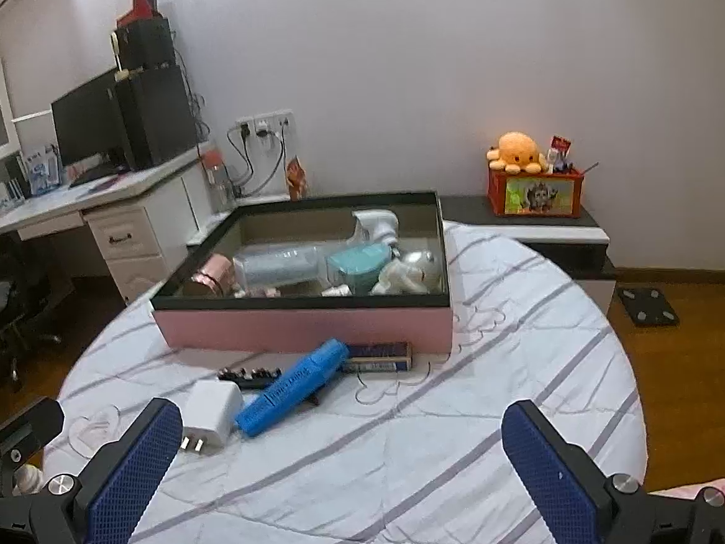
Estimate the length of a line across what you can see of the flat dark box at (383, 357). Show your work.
Real size ≈ 5.1 cm
Endpoints: (349, 357), (412, 357)
Size in pixels = 412 - 349 = 63 px
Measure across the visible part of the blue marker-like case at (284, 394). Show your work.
Real size ≈ 10.2 cm
Endpoints: (241, 429), (345, 345)
Size in pixels = sqrt((345 - 241)^2 + (429 - 345)^2) = 134 px
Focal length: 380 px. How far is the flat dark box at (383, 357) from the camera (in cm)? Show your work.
Distance from the camera = focal length * real size / size in pixels = 380 * 5.1 / 63 = 30.8 cm
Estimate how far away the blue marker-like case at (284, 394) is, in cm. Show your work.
Distance from the camera = focal length * real size / size in pixels = 380 * 10.2 / 134 = 28.9 cm
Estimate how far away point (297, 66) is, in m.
1.25
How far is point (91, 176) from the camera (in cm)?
141.7
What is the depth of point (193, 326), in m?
0.35
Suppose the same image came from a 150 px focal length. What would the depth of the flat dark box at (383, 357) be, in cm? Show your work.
Distance from the camera = focal length * real size / size in pixels = 150 * 5.1 / 63 = 12.1 cm
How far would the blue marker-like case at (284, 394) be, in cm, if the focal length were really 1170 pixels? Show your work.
Distance from the camera = focal length * real size / size in pixels = 1170 * 10.2 / 134 = 89.1 cm
